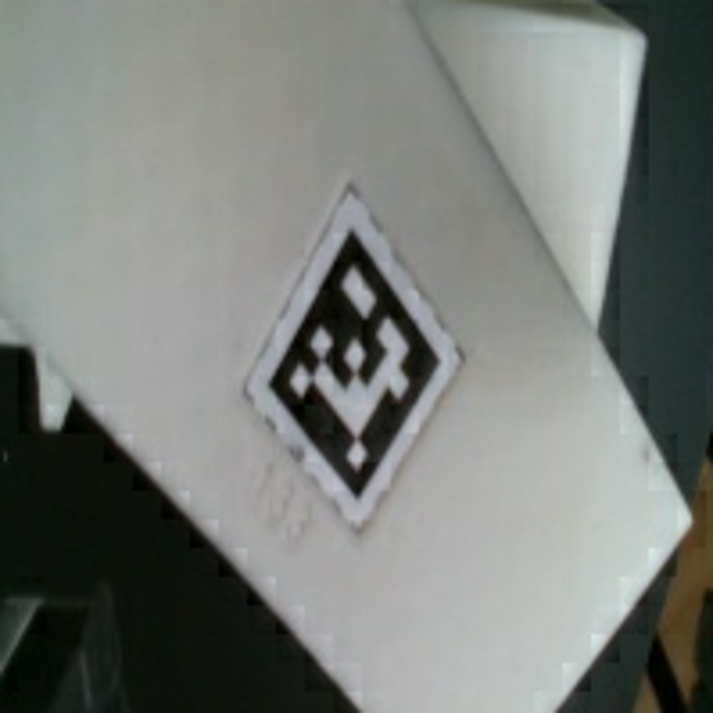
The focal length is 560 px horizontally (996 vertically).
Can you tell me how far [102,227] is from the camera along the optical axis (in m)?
0.076

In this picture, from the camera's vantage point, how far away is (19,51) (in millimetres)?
69

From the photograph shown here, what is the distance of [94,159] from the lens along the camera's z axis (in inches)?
2.90

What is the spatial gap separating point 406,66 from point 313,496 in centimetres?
4.0

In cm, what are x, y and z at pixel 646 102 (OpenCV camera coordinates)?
(13.5, -6.6, 26.0)

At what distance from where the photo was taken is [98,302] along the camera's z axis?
79 mm

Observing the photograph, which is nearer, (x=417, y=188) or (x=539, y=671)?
(x=417, y=188)

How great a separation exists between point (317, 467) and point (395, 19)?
4.0cm

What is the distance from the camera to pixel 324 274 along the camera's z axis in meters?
0.082

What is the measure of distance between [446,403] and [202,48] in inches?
1.82

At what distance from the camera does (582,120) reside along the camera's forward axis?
112 millimetres

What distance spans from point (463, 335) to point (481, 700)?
0.143 feet

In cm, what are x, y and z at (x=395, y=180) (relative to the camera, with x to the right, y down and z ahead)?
(0.6, -1.4, 8.0)

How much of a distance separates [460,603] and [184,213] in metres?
0.060

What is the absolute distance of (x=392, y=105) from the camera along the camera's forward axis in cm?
7.7

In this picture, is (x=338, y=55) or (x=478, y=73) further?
(x=478, y=73)

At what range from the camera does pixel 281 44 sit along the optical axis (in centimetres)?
7.3

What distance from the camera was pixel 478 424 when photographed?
91 millimetres

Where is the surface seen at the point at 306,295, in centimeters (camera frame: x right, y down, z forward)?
(-0.7, -0.5, 8.2)

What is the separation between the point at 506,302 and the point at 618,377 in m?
0.022

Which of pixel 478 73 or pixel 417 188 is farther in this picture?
pixel 478 73
